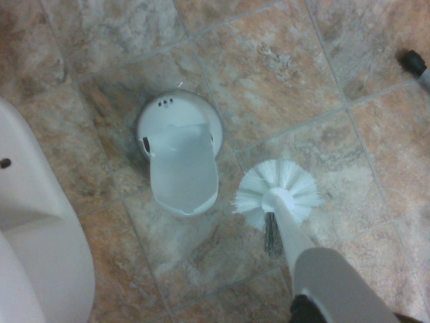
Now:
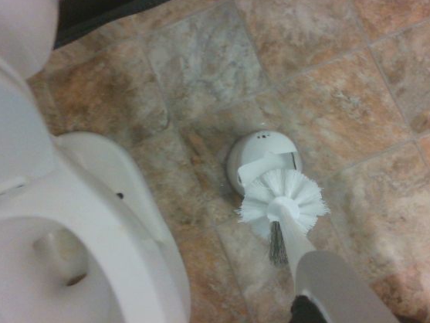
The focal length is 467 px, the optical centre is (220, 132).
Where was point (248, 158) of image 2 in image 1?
[147, 129]
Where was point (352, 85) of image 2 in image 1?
[282, 40]
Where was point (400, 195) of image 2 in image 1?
[328, 168]
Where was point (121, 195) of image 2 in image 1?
[7, 163]
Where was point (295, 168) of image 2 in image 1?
[212, 139]
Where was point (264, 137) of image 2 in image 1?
[166, 104]
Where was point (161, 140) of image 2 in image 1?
[56, 97]
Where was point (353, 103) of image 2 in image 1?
[282, 63]
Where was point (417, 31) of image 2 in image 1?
out of view
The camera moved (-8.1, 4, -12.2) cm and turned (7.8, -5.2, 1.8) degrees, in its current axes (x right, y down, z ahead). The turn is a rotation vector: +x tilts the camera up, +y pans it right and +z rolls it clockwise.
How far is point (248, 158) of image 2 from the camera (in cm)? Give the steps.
Match in image 1: (147, 129)
Lens distortion: small
With the camera's turn undone = (147, 129) rotated by (-7.8, 5.2, -1.8) degrees = (190, 194)
Parallax in x = 190 - 248 = -58 px
Pixels from centre = 190 - 220 = -30 px
Depth = (focal length × move right - pixels from centre × move ahead) / parallax = (467 × (-8.1) - (-30) × (-12.2)) / (-58) = (-3782.7 - 366) / (-58) = -4148.7 / (-58) = 71.5 cm
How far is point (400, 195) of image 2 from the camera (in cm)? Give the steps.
Match in image 1: (328, 168)
Lens distortion: small
With the camera's turn undone = (328, 168) rotated by (-7.8, 5.2, -1.8) degrees = (379, 231)
Parallax in y = 231 - 195 = 36 px
Pixels from centre = 231 - 132 = 99 px
Depth = (focal length × move down - pixels from centre × move ahead) / parallax = (467 × 4 - 99 × (-12.2)) / 36 = (1868 - (-1207.8)) / 36 = 3075.8 / 36 = 85.4 cm
